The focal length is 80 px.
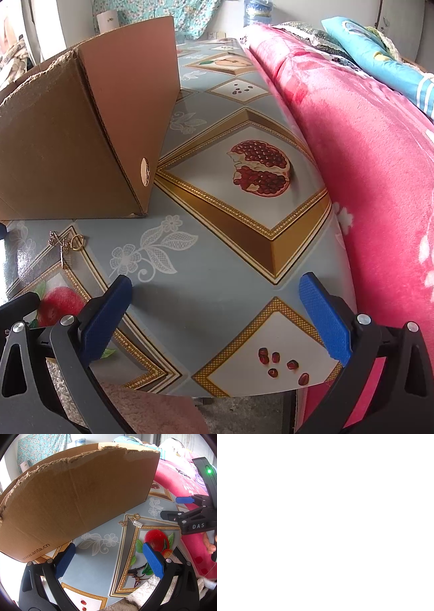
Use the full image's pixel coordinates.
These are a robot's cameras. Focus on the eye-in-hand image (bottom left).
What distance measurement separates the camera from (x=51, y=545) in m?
0.098

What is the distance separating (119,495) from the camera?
0.108 meters

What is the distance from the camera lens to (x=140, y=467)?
86 millimetres

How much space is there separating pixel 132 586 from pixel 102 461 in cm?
14.4

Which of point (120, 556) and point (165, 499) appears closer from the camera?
point (120, 556)

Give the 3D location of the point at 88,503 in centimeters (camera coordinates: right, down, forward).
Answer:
(-2.3, -1.9, 8.7)

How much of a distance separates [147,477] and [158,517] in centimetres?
8.1

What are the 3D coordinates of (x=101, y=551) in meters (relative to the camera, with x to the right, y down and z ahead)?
(-0.010, 0.043, 0.112)

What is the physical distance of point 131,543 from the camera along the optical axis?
0.118 metres

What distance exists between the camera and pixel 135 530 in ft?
0.427

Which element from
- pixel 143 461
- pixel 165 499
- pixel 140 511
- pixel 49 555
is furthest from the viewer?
pixel 165 499

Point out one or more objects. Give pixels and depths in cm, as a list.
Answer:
- cardboard box [76,495]: 7.1 cm
- jewelry [135,521]: 14.0 cm

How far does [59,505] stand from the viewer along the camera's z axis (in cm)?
6.7

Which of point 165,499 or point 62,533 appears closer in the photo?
point 62,533

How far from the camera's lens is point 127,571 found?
0.094 meters

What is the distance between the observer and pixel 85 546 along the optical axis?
0.381 feet

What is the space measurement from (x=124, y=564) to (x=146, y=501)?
5.52 inches

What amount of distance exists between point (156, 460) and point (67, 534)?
174 mm
